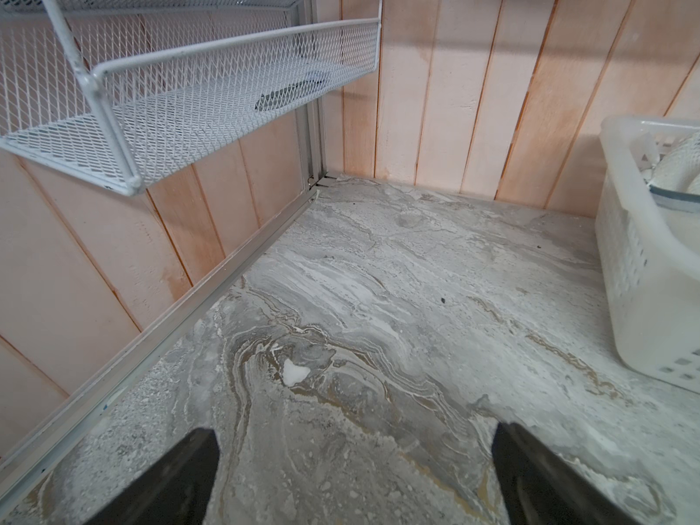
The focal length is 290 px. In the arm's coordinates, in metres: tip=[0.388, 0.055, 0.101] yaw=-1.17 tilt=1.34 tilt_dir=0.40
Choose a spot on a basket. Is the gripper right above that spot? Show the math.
Basket: at (697, 318)
Where the gripper would land: (356, 515)
Offset right in the image ~ 0.186 m
Offset up in the image ~ 0.065 m
Image right, in the arm's axes = (cos(yaw), sin(yaw)) = (cos(-1.17), sin(-1.17)) = (0.390, -0.921)
Image up, in the arm's axes = (-sin(yaw), cos(yaw)) = (0.921, 0.390)
Move = offset right * image right + offset up * image up = 0.186 * (0.390, -0.921) + 0.065 * (0.921, 0.390) = (0.132, -0.146) m
Goal = tip + move = (0.388, 0.055) + (0.132, -0.146) = (0.520, -0.091) m
Length of the move = sqrt(0.132**2 + (-0.146)**2) = 0.197 m
Lined up (within 0.02 m)? 0.197 >= 0.02, so no
